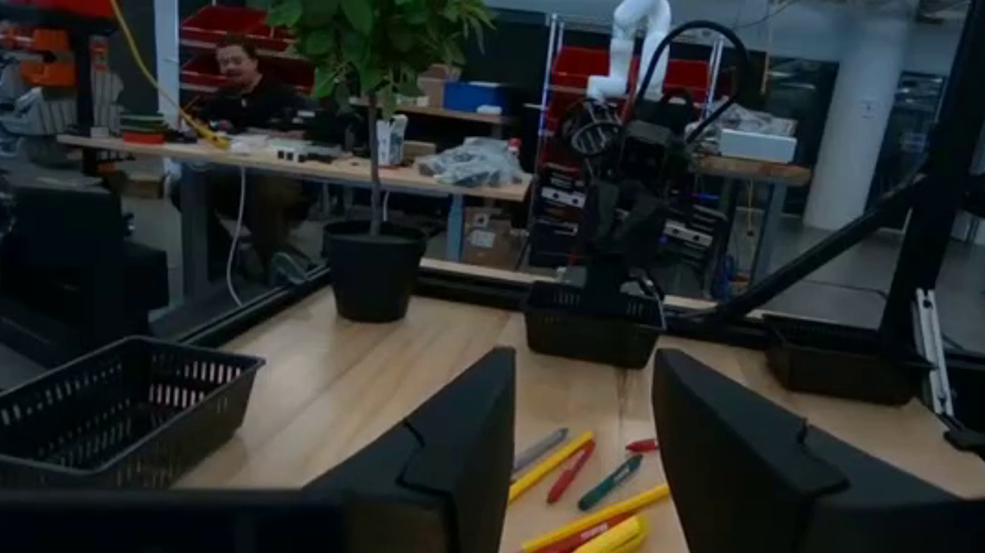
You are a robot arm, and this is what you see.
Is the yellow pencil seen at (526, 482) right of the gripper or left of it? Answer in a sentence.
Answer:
The yellow pencil seen at (526, 482) is positioned to the gripper's left.
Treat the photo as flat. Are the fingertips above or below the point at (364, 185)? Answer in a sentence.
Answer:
The fingertips appear below the point at (364, 185) in the photo.
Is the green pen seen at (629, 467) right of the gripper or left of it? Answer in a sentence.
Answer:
The green pen seen at (629, 467) is positioned to the gripper's right.
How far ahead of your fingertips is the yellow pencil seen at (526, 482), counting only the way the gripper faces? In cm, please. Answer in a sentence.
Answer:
In the gripper's forward direction, the gap from the tips to the yellow pencil seen at (526, 482) measures 25.0 centimeters.
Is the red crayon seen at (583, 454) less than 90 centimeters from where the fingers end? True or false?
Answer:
true
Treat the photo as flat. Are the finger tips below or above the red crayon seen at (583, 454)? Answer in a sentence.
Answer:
The finger tips appear above the red crayon seen at (583, 454) in the photo.
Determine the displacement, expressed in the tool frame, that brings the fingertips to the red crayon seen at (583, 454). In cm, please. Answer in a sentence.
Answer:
In the end effector's own frame, reaching the red crayon seen at (583, 454) takes a move of 2.2 centimeters to the right, 23.2 centimeters down and 29.4 centimeters forward.
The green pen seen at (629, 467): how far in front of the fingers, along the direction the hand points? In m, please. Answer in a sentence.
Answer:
In the pointing direction, the distance still to close between the jaws and the green pen seen at (629, 467) is 0.285 meters.
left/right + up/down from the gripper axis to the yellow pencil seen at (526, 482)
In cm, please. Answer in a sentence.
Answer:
The sideways and vertical offset from the gripper's axis to the yellow pencil seen at (526, 482) is 2.1 centimeters to the left and 22.2 centimeters down.
